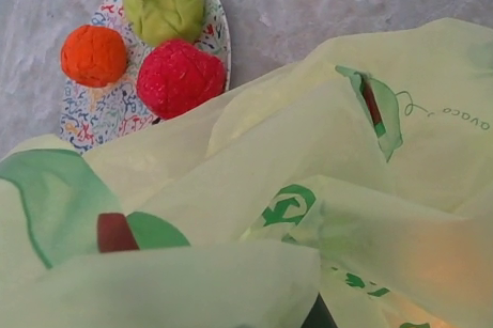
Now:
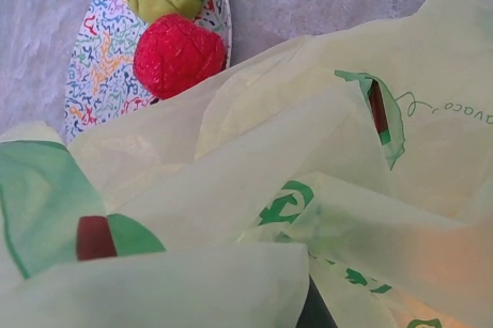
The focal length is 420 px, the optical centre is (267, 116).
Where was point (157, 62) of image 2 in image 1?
[162, 84]
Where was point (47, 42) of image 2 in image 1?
[42, 58]
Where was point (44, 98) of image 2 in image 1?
[37, 114]
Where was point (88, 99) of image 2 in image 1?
[84, 116]
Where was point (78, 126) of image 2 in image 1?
[74, 142]
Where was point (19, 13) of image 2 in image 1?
[12, 28]
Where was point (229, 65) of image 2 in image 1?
[229, 87]
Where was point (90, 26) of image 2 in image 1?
hidden
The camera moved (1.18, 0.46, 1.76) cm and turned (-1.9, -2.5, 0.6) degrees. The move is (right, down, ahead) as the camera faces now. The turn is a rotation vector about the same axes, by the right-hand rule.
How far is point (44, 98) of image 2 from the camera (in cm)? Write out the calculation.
Same point in image 1: (37, 114)
Lens distortion: small
With the camera's turn undone = (37, 114) rotated by (1.9, 2.5, -0.6) degrees = (60, 103)
Disparity in x = 60 - 44 = 16 px
Pixels from centre = 60 - 267 = -207 px
Depth = (focal length * move right - pixels from centre * move ahead) / disparity = (420 * 1.18 - (-207) * 1.76) / 16 = (495.6 - (-364.32)) / 16 = 859.92 / 16 = 53.7 cm
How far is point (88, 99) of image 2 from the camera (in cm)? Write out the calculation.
Same point in image 1: (84, 116)
Lens distortion: small
With the camera's turn undone = (84, 116) rotated by (1.9, 2.5, -0.6) degrees = (105, 104)
Disparity in x = 105 - 88 = 17 px
Pixels from centre = 105 - 267 = -162 px
Depth = (focal length * move right - pixels from centre * move ahead) / disparity = (420 * 1.18 - (-162) * 1.76) / 17 = (495.6 - (-285.12)) / 17 = 780.72 / 17 = 45.9 cm
